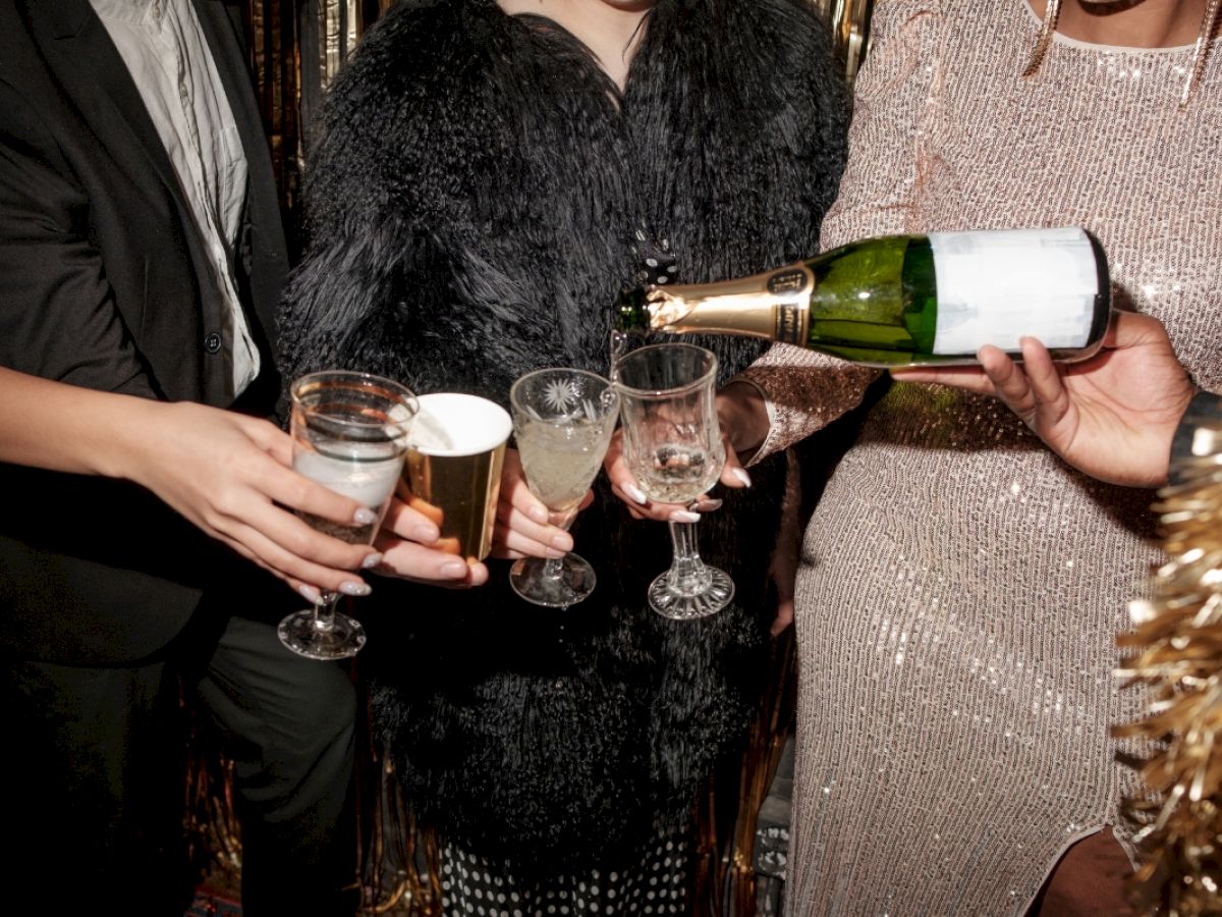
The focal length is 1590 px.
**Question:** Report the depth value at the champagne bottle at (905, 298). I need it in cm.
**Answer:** About 97.4 cm.

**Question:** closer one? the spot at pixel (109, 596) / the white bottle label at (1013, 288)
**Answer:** The white bottle label at (1013, 288).

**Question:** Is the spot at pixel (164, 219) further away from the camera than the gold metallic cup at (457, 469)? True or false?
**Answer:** True.

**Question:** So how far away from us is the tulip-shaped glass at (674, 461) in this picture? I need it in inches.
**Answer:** About 38.4 in.

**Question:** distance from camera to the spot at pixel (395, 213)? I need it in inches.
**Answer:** About 42.2 in.

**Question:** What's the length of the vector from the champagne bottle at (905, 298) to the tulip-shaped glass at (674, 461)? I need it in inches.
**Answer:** About 6.8 in.

